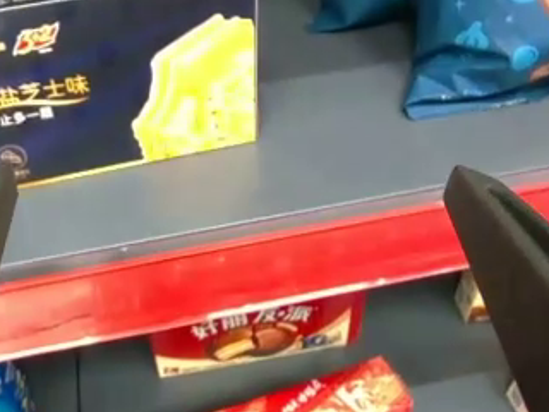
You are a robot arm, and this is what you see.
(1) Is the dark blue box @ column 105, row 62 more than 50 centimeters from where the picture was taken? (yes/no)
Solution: No
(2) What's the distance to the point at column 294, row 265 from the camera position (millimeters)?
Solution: About 316 millimeters
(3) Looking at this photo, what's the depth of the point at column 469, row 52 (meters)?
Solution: About 0.368 meters
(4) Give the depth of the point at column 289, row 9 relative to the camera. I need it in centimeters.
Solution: About 50.3 centimeters
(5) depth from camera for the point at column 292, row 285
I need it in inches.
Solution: About 12.6 inches
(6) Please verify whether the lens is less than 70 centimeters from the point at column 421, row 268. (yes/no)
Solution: Yes
